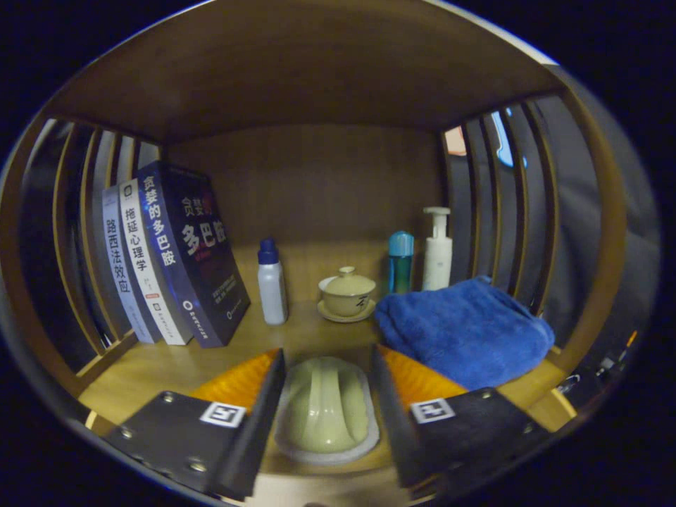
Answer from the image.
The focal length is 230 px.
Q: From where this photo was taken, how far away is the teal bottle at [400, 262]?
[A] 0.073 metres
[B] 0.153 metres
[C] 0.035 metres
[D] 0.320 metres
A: [D] 0.320 metres
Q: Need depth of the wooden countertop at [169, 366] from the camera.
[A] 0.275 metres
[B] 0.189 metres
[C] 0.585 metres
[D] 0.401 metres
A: [B] 0.189 metres
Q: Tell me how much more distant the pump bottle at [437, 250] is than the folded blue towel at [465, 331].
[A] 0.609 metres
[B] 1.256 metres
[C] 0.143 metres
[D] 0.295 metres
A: [C] 0.143 metres
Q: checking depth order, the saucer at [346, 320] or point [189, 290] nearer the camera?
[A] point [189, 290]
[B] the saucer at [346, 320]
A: [A] point [189, 290]
